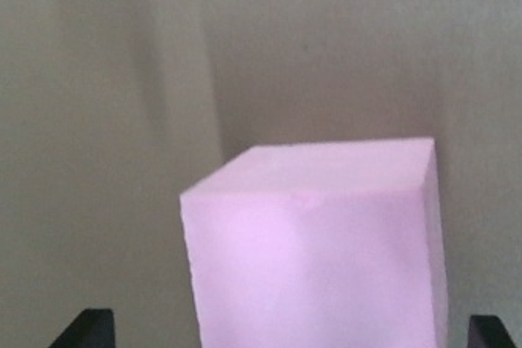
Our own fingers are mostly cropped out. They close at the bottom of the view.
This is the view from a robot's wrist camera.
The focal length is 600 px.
If the end effector should aim straight at the pink block, what in-plane move is needed? Answer in a sentence.
Pointing the fingers straight at the pink block calls for a shift of 0.6cm right and 3.5cm up.
